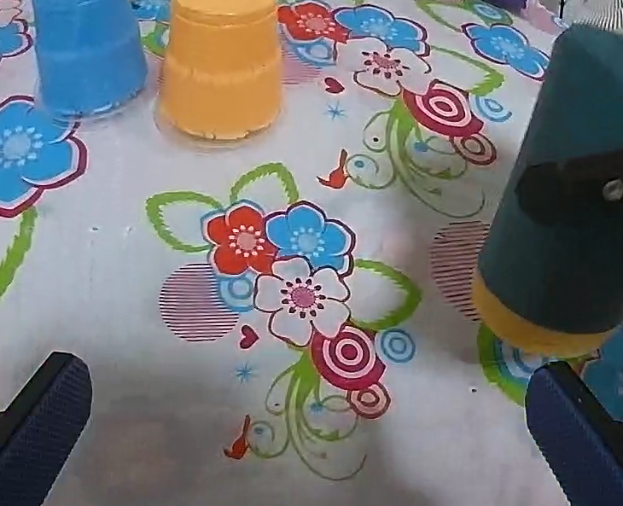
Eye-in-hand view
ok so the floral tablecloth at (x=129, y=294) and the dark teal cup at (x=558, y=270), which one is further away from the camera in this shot floral tablecloth
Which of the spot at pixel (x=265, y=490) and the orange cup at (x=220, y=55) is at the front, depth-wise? spot at pixel (x=265, y=490)
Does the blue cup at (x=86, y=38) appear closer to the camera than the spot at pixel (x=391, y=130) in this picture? Yes.
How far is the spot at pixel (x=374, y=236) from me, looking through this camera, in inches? 10.0
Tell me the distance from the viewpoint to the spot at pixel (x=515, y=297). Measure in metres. 0.171
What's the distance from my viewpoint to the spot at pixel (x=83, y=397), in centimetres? 10.7
